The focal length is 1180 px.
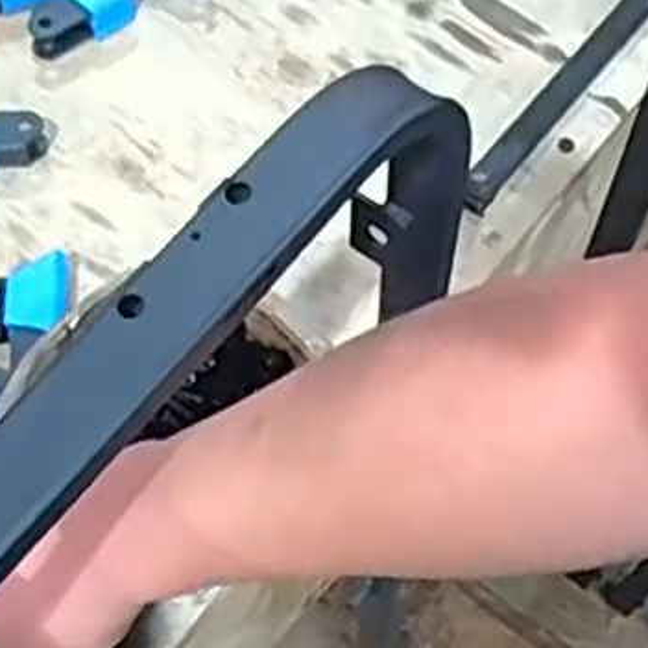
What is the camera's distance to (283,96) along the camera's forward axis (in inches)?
30.51

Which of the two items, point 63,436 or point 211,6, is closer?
point 63,436

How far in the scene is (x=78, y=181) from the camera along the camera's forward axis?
2.409 ft

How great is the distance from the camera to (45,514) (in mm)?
348

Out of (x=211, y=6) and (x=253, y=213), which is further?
(x=211, y=6)

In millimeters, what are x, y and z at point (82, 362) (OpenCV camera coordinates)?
(-72, 11, 348)

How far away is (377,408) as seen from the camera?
1.263 ft

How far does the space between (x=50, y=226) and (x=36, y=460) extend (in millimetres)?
396

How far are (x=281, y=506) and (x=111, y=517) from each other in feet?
0.28

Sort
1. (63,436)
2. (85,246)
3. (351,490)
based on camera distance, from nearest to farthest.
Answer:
1. (63,436)
2. (351,490)
3. (85,246)

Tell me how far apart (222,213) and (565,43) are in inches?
19.86

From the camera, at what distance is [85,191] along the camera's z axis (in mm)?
732

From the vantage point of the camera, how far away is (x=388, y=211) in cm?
49.5

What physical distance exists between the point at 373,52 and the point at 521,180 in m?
0.13

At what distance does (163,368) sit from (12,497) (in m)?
0.06

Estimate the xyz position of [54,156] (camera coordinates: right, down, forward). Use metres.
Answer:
(-0.170, -0.106, 0.745)

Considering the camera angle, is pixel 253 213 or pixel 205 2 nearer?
pixel 253 213

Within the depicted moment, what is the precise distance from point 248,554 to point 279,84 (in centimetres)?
42.8

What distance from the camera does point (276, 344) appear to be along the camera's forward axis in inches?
24.70

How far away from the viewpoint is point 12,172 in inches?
28.96

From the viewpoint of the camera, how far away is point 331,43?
31.25 inches

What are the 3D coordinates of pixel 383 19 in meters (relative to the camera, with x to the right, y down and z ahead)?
(0.037, -0.199, 0.808)

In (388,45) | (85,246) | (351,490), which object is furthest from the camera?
(388,45)
